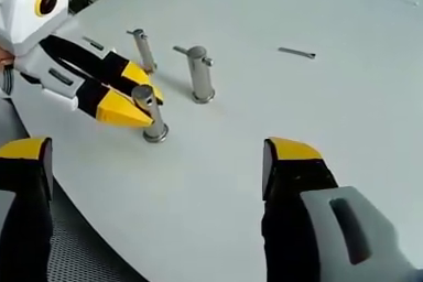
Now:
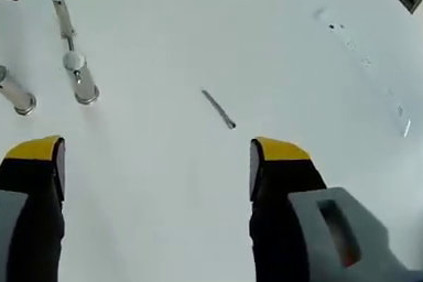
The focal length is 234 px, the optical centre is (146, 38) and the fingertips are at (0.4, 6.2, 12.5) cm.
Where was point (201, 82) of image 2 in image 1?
[271, 45]
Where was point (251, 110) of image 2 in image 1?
[315, 42]
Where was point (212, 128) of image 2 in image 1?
[301, 66]
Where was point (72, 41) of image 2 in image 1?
[155, 74]
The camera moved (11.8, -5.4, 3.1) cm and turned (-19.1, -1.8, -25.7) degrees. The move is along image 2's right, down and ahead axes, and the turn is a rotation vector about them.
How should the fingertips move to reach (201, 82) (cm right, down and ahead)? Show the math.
In image 1: (271, 45)
Lens distortion: too large to triangulate
Depth by eye ≈ 24.9 cm
Right of the camera ≈ 6.0 cm
Down from the camera ≈ 4.8 cm
From the fingertips = (right, down, depth) - fingertips = (6.0, 4.8, 24.9) - (0.4, 6.2, 12.5) = (5.6, -1.4, 12.4) cm
Between the fingers? no
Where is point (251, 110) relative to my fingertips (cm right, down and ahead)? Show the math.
In image 1: (315, 42)
Lens distortion: too large to triangulate
Depth by eye ≈ 22.7 cm
Right of the camera ≈ 11.4 cm
Down from the camera ≈ 7.8 cm
From the fingertips = (right, down, depth) - fingertips = (11.4, 7.8, 22.7) - (0.4, 6.2, 12.5) = (11.0, 1.6, 10.2) cm
Between the fingers? no
